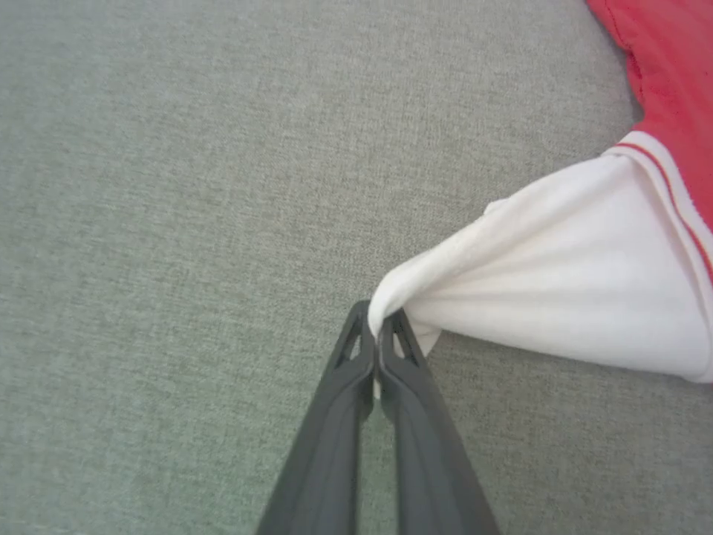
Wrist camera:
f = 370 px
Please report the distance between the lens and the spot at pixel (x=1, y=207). Seen from the camera, the spot at pixel (x=1, y=207) lies at a depth of 13.3 centimetres.
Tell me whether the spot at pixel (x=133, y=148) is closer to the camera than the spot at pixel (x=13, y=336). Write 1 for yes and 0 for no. 0
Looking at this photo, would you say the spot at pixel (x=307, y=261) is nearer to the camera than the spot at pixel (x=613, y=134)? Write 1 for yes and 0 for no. 1
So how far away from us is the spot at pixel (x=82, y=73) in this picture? Along the camera's viewing axis, the spot at pixel (x=82, y=73) is 15.2 centimetres out.
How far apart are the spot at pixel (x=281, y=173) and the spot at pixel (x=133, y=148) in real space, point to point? Straight-line distance, the spot at pixel (x=281, y=173) to the spot at pixel (x=133, y=148): 5.6 centimetres.
